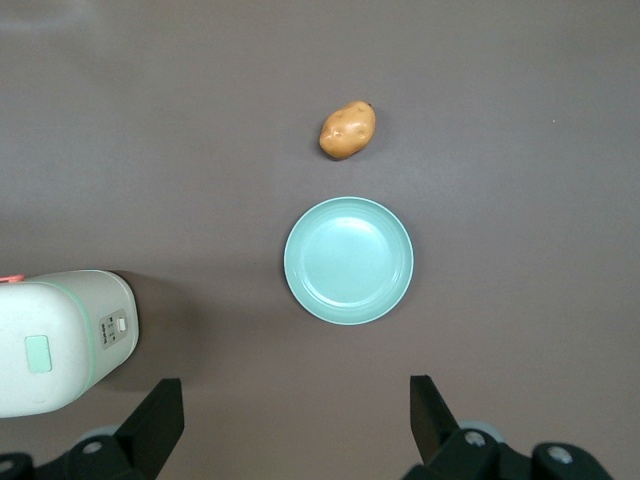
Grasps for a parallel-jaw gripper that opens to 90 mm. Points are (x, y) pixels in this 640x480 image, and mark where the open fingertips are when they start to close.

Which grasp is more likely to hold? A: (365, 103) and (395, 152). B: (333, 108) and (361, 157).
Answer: B

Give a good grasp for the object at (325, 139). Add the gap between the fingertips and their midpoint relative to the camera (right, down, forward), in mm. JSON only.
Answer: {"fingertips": [[333, 107], [363, 156]], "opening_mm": 85, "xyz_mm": [36, -161, 573]}

